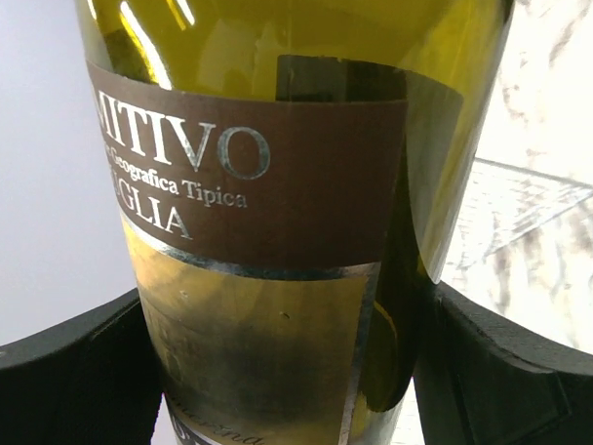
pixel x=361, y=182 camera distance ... 0.062 m
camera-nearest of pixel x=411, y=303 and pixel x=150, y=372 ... pixel x=411, y=303
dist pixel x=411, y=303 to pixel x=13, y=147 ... 0.657 m
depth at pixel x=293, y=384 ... 0.082 m
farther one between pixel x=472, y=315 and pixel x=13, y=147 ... pixel x=13, y=147
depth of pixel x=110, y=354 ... 0.094 m
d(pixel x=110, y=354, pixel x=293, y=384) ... 0.042 m
